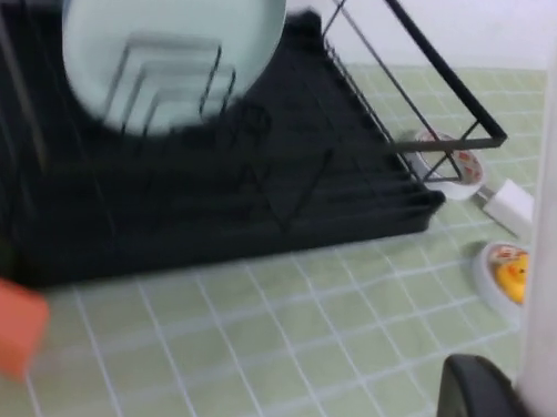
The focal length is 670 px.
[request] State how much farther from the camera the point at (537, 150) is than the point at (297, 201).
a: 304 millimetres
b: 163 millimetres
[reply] a
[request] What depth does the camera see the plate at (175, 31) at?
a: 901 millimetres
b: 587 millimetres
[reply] b
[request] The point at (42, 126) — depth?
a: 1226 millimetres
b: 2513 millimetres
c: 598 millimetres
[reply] c
